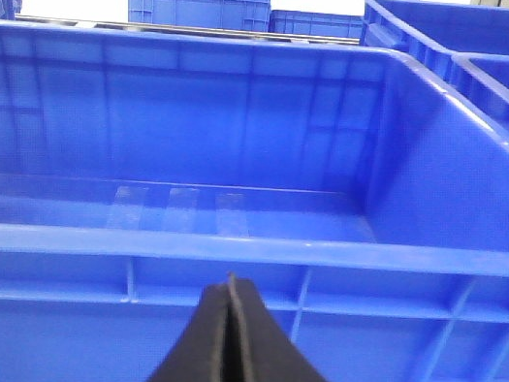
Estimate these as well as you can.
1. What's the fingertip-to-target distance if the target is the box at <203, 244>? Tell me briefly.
Estimated at 5.4 cm.
